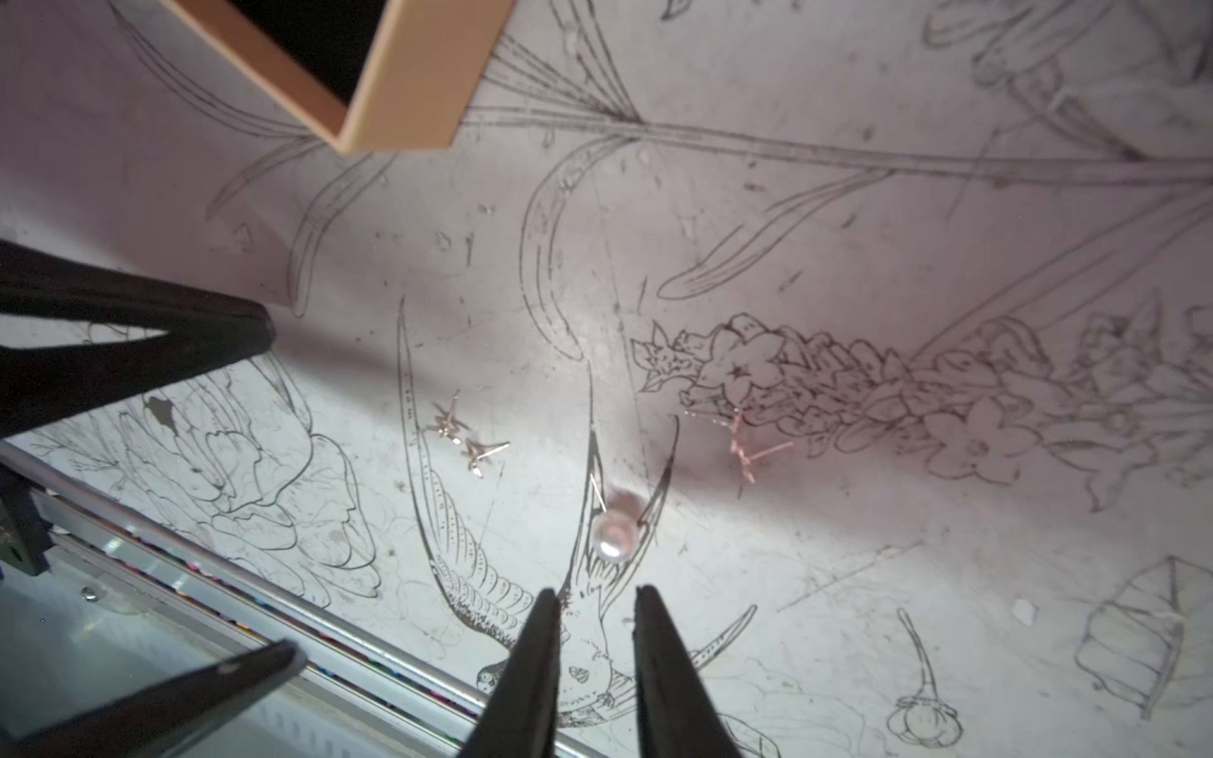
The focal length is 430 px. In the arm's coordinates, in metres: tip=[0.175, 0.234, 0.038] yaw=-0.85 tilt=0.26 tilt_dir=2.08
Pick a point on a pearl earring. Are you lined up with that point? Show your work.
Pearl earring: at (615, 534)
Spot straight below the gripper: (627, 511)
Gap right in the image ~ -0.003 m
Gap up in the image ~ -0.008 m
Image right, in the arm's axes = (cos(yaw), sin(yaw)) = (cos(-0.85), sin(-0.85)) = (0.660, -0.751)
Image up, in the arm's axes = (-sin(yaw), cos(yaw)) = (0.751, 0.660)
Move = gap right * image right + gap up * image up = -0.003 * (0.660, -0.751) + (-0.008) * (0.751, 0.660) = (-0.008, -0.003) m
Goal = tip + move = (0.175, 0.234) + (-0.008, -0.003) = (0.167, 0.231) m
Distance to move = sqrt((-0.008)**2 + (-0.003)**2) = 0.009 m
Lined up (within 0.02 m)? 0.009 < 0.02, so yes
